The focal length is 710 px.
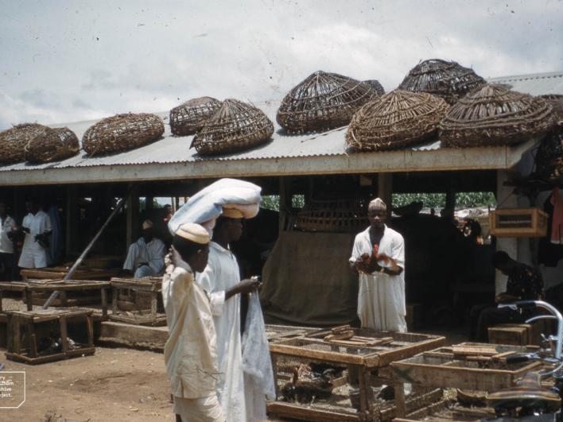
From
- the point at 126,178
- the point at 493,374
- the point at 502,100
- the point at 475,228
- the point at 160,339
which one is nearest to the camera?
the point at 493,374

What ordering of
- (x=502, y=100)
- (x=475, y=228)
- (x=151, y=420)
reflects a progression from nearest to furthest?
1. (x=151, y=420)
2. (x=502, y=100)
3. (x=475, y=228)

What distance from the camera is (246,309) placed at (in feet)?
15.3

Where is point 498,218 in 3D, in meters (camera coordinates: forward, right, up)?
(7.97, 2.47, -0.09)

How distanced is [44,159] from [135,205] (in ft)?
6.87

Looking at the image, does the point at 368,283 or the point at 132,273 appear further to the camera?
the point at 132,273

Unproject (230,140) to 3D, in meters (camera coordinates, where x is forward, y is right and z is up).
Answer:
(10.37, -0.75, 1.04)

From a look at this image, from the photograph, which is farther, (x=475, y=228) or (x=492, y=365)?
(x=475, y=228)

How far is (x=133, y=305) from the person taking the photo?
1045 centimetres

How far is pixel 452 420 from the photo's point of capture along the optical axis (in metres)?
5.92

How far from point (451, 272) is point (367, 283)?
4.62 m

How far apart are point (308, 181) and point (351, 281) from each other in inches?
111

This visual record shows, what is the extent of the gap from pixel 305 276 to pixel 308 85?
3.05 m

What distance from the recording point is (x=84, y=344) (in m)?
9.70

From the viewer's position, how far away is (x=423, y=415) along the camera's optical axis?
5960 mm

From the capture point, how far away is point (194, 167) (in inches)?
411

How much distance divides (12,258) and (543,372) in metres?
13.9

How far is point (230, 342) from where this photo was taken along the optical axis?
4325 mm

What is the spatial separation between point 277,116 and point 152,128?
3.14 m

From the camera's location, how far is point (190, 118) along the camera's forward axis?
13566 millimetres

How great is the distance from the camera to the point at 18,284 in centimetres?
1009

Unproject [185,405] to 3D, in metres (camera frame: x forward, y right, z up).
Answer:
(3.79, -0.51, -1.04)

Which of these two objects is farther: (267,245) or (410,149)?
(267,245)
